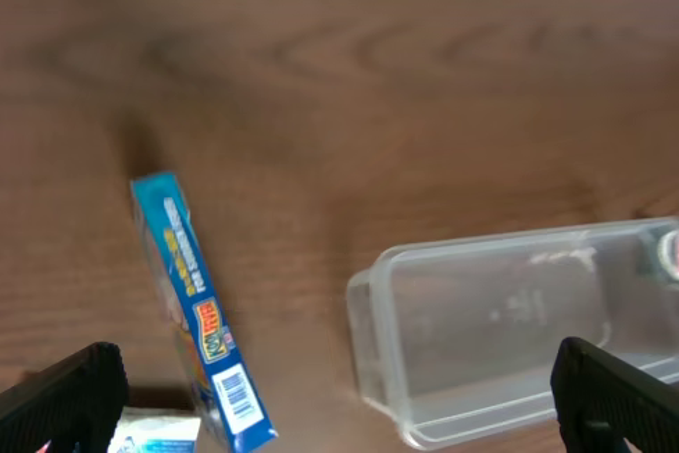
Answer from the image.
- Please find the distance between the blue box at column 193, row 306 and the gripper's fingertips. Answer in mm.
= 177
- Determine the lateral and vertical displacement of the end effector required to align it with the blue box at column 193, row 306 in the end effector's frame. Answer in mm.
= left by 75; down by 91
